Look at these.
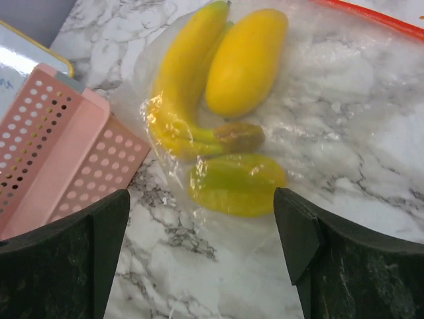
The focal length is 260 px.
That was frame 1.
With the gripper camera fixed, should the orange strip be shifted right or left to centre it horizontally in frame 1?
Left
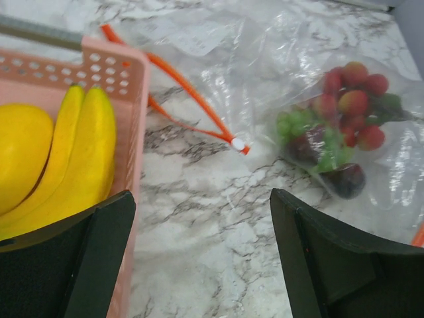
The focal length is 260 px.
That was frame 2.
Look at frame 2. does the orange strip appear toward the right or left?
Left
